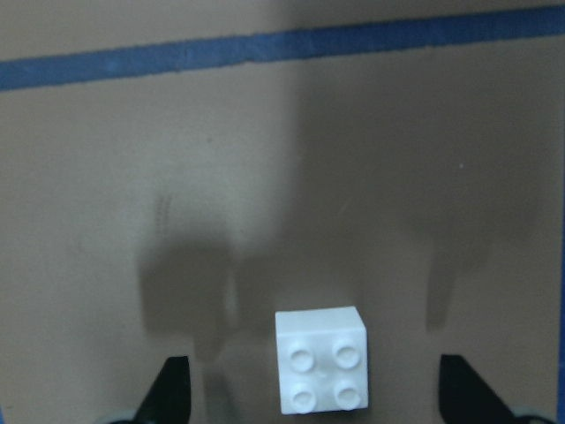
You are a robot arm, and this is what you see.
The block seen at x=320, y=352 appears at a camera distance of 15 centimetres.
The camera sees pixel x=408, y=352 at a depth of 18 centimetres.
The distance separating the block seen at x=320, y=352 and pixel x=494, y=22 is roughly 14 centimetres.
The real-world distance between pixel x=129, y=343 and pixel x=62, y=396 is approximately 4 centimetres.
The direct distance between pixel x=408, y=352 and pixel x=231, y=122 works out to 12 centimetres.
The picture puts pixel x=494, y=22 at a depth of 15 centimetres.
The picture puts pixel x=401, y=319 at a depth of 17 centimetres.
